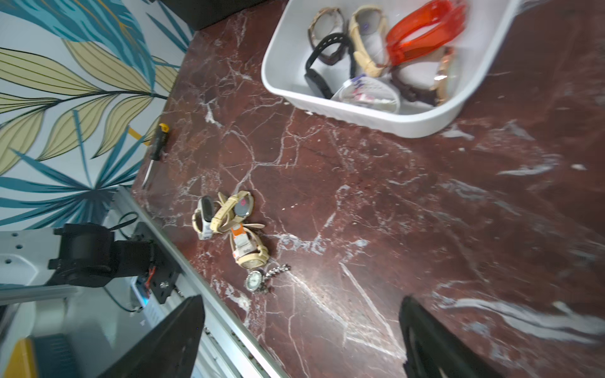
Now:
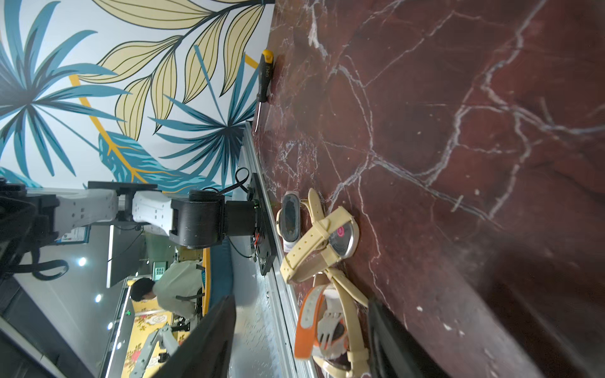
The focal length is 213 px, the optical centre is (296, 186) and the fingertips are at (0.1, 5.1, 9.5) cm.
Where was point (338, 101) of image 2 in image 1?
[232, 145]
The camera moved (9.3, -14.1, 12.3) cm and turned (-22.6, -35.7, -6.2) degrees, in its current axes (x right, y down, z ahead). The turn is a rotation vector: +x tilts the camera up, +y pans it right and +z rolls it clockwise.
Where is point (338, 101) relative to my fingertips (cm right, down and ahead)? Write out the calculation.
Match in image 1: (232, 145)
Lens distortion: small
Without the rotation = (232, 145) rotated by (22.6, 35.7, 6.2) degrees = (383, 40)
Parallax in y = 40 - 101 = -61 px
Pixels from centre = 40 - 186 = -146 px
Depth = (focal length · move down - pixels from centre · move ahead) / parallax = (213 · (-14.1) - (-146) · 12.3) / (-61) = (-3003.3 - (-1795.8)) / (-61) = -1207.5 / (-61) = 19.8 cm
Right of the camera ≈ 3.9 cm
Down from the camera ≈ -7.3 cm
From the fingertips = (right, down, depth) - fingertips = (3.9, -7.3, 19.8) - (0.1, 5.1, 9.5) = (3.8, -12.4, 10.3) cm
Would closing now pinch that exact spot? no
